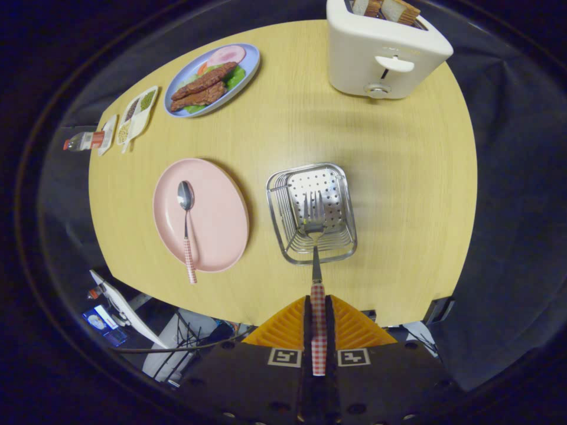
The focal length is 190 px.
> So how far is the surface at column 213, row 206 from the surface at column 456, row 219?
416 mm
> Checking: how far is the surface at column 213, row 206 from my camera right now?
300 mm
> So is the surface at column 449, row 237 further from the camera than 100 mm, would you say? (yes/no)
yes
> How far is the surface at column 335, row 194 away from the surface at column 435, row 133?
209 mm
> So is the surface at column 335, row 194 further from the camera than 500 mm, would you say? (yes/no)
no
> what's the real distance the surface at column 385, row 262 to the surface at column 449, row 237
133 mm
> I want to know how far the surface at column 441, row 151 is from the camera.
208 mm
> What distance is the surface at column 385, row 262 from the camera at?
268 mm
